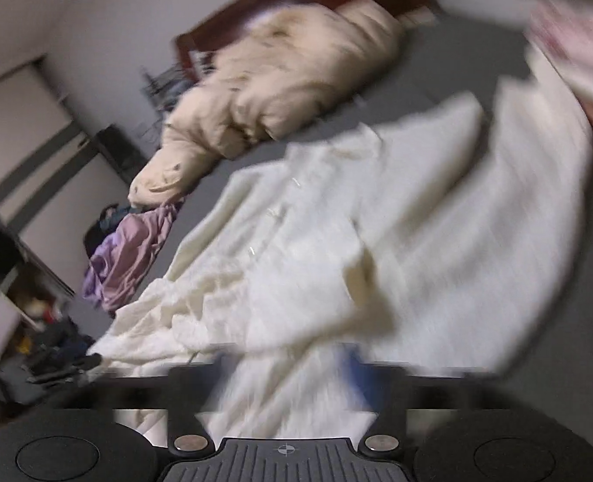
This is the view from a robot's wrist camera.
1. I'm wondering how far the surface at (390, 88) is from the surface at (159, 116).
About 1949 mm apart.
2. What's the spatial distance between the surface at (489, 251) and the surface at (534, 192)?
Somewhere around 86 mm.
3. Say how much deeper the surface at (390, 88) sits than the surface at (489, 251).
The gap is 453 mm.
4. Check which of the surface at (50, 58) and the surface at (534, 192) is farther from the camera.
The farther one is the surface at (50, 58).
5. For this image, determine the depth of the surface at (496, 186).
283 mm or so.
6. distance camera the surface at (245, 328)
The surface at (245, 328) sits about 326 mm away.
